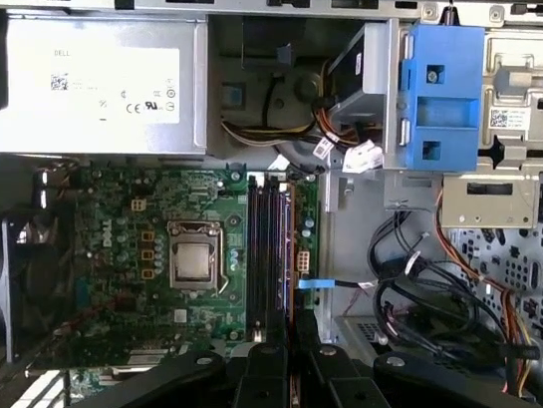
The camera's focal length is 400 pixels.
1. The point at <113, 276> and the point at <153, 55>: which is further from the camera?
point at <113, 276>
2. the depth at the point at <369, 181>, in m? Round it.
0.40
3. Estimate the distance that separates the point at <113, 276> and the point at <153, 55>. Use m. Round it.
0.24
4. i need the depth for the point at <466, 111>
Use m. Round it.
0.23
5. distance from camera to the point at <182, 340>, in m? Round it.
0.35
6. Can you tell if the point at <19, 38> is more than 0.1 m away from the camera? Answer yes or no.
Yes
7. How far away does the point at <112, 86> sit from the point where this was shot, in m? Round it.
0.22
8. how far away is the point at <112, 86> from the point at <466, 111>
Use m. Round it.
0.21
